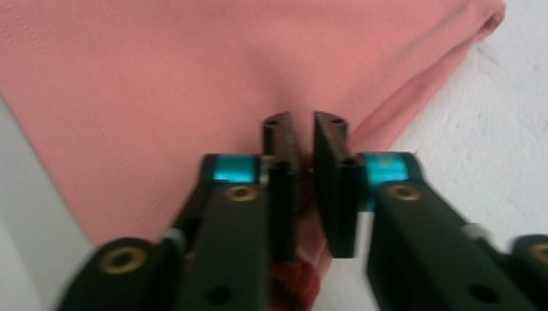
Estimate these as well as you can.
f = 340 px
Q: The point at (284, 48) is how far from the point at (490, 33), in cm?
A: Straight line: 10 centimeters.
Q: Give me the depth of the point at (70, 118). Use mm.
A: Around 118 millimeters.
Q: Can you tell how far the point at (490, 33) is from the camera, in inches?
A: About 6 inches.
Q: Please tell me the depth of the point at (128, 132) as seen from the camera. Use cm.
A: I'd say 12 centimeters.
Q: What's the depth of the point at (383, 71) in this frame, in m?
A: Depth: 0.13 meters.
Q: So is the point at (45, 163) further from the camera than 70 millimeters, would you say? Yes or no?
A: yes
